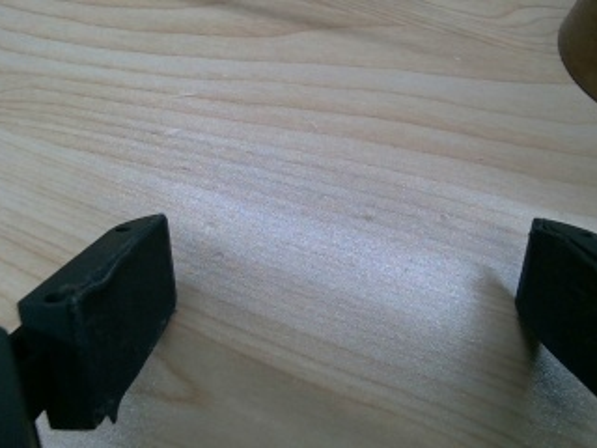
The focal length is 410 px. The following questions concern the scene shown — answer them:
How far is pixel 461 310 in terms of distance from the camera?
98 millimetres

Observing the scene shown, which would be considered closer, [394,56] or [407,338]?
[407,338]

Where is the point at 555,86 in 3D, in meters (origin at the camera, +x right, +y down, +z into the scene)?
(0.084, -0.045, 0.130)

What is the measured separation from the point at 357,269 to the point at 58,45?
0.422ft

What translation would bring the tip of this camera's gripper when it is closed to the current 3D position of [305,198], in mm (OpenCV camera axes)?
(-10, -16, 1)

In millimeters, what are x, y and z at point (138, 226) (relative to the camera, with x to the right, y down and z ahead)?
(-30, 1, 78)

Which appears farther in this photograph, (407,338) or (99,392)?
(407,338)

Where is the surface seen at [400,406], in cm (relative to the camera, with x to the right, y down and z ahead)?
(2.3, 4.0, 8.8)

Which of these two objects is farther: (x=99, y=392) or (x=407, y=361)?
(x=407, y=361)

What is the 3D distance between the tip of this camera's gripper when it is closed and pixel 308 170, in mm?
26

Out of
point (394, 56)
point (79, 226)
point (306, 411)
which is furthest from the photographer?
point (394, 56)

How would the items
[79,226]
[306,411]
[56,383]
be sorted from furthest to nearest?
1. [79,226]
2. [306,411]
3. [56,383]

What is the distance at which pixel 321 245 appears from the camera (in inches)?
4.18

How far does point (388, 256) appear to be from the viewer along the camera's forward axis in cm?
10.4

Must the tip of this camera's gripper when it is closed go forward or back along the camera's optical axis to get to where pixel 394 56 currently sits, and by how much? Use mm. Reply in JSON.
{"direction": "forward", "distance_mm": 24}

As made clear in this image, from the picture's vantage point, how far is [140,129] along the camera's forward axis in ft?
0.409

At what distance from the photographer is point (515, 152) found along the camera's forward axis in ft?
0.388

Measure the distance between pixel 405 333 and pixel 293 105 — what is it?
0.249 feet

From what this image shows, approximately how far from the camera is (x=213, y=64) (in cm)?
13.6

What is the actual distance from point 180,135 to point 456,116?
0.085 meters

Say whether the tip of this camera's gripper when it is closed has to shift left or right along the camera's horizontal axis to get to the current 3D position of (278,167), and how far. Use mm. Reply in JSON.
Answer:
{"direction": "left", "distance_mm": 18}

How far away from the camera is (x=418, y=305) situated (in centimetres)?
9.8

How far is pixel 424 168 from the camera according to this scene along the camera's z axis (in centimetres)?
11.6

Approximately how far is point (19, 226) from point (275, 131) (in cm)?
7.5

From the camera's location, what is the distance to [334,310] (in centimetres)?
9.8

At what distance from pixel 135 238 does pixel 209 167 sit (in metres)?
0.048

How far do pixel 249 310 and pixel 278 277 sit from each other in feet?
0.036
